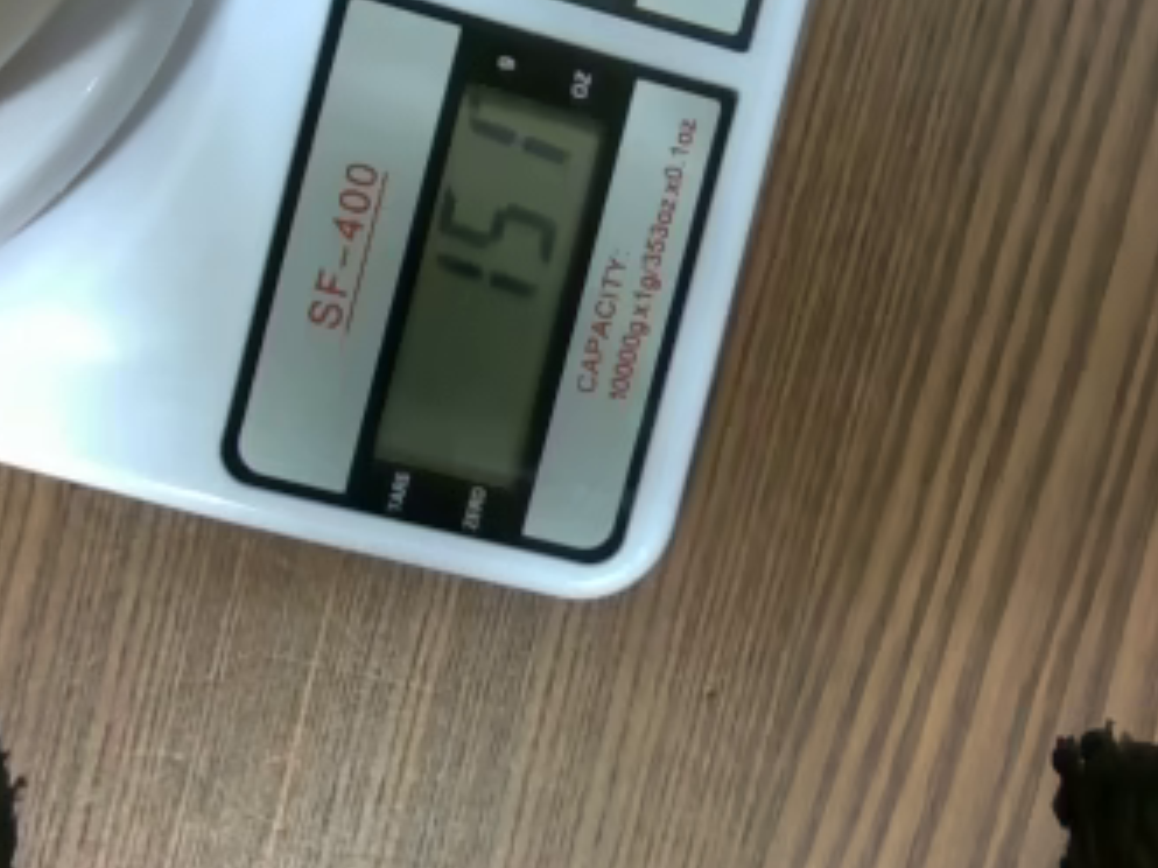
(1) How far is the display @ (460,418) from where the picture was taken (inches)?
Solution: Maybe 6.1 inches.
